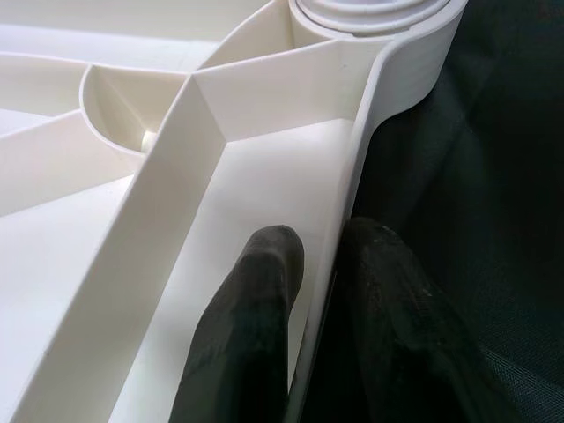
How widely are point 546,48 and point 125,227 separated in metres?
0.16

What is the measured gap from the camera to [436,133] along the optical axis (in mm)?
123

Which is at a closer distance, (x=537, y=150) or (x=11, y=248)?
(x=537, y=150)

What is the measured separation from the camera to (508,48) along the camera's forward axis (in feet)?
0.43

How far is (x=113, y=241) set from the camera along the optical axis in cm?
10.5

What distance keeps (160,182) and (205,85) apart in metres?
0.04

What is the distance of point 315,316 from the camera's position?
0.249 ft

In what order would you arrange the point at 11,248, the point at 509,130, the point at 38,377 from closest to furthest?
the point at 38,377 < the point at 509,130 < the point at 11,248

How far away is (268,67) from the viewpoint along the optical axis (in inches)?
4.94

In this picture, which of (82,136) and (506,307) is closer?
(506,307)

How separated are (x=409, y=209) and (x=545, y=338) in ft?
0.16

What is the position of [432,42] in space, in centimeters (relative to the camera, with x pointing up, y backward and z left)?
(4.8, -10.4, -4.2)

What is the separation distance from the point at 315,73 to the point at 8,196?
143 millimetres

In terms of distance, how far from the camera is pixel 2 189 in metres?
0.15

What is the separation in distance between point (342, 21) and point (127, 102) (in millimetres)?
93

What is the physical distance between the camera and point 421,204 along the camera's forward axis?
0.11 meters

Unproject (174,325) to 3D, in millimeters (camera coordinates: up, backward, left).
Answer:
(-39, -120, 38)

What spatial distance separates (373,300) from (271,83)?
0.09 metres

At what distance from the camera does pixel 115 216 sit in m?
0.10

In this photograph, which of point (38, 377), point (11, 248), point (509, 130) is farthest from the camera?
point (11, 248)

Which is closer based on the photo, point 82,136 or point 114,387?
point 114,387

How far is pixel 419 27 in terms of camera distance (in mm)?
101

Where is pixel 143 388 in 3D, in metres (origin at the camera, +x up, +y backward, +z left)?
(-0.053, -0.106, 0.043)
